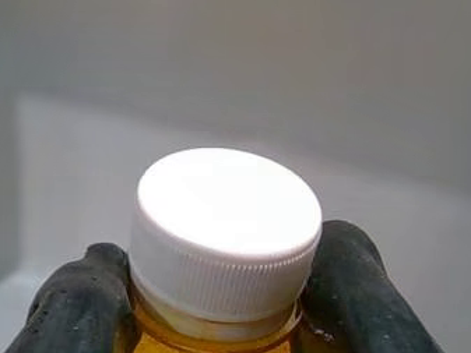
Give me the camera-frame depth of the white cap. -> approximately 7.6 cm
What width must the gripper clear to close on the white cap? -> approximately 2.5 cm
